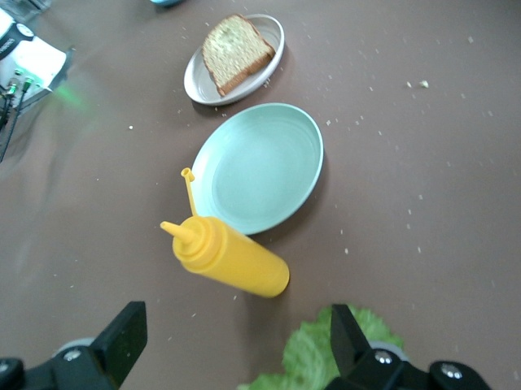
Question: Which side of the green lettuce leaf would I tap, left or right as seen in the image, to move it closer to the yellow squeeze bottle @ 216,252?
Answer: right

Question: If I tell you to grab whichever is farther left in the image, which do you take, the green lettuce leaf or the yellow squeeze bottle @ 216,252?
Answer: the yellow squeeze bottle

Question: In a NumPy image array indexed as img[row, col] with row 0 at the top, is the row index of the green lettuce leaf larger than that of the yellow squeeze bottle @ 216,252?
Answer: yes

